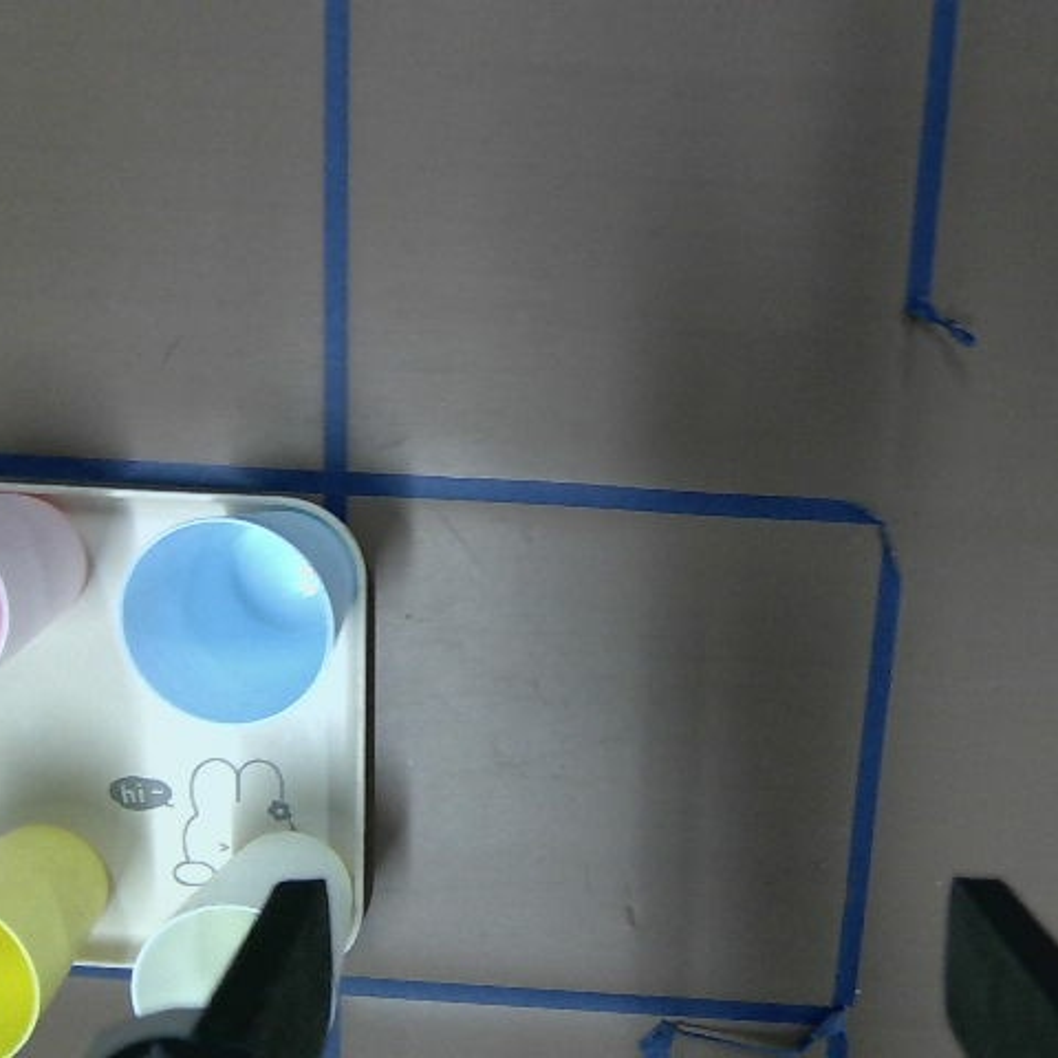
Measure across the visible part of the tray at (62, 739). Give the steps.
Physical size: about 22.4 cm
Opposite edges: (113, 490), (113, 966)
Size in the image = 966 - 490 = 476 px
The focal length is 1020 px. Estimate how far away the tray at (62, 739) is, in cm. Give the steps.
Distance from the camera = focal length * physical size / size in the image = 1020 * 22.4 / 476 = 48.0 cm
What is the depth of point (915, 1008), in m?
0.48
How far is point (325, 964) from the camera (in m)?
0.14
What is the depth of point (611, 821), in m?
0.46
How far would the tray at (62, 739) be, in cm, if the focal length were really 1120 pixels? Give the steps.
Distance from the camera = focal length * physical size / size in the image = 1120 * 22.4 / 476 = 52.7 cm
